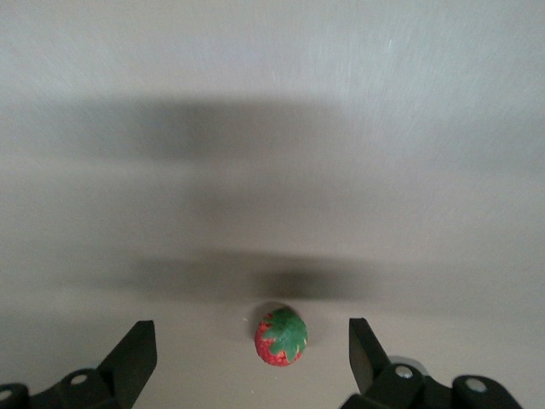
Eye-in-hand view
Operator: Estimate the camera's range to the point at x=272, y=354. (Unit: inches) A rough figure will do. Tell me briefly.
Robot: The distance between the lens and the point at x=272, y=354 is 7 in.
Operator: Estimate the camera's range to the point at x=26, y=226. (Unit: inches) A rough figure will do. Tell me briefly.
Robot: The distance between the lens and the point at x=26, y=226 is 8 in.
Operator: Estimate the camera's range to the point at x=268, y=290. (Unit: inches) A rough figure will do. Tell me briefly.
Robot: The distance between the lens and the point at x=268, y=290 is 8 in.
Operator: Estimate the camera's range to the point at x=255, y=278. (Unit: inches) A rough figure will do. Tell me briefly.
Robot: The distance between the lens and the point at x=255, y=278 is 8 in.
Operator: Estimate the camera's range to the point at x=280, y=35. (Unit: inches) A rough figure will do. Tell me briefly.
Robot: The distance between the lens and the point at x=280, y=35 is 6 in.
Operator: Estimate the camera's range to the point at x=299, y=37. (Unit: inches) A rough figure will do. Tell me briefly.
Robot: The distance between the lens and the point at x=299, y=37 is 6 in.
